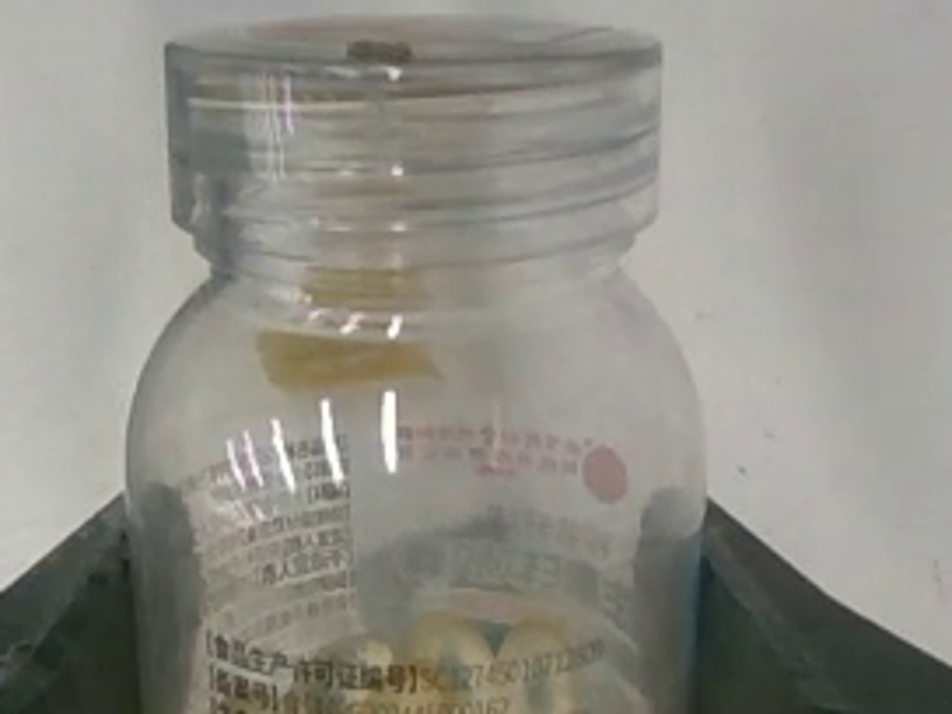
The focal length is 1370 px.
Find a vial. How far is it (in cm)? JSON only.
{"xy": [418, 428], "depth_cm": 9.9}
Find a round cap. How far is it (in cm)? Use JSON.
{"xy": [327, 138], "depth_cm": 9.4}
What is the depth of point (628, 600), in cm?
10.7
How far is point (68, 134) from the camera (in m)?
0.402
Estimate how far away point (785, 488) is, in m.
0.325
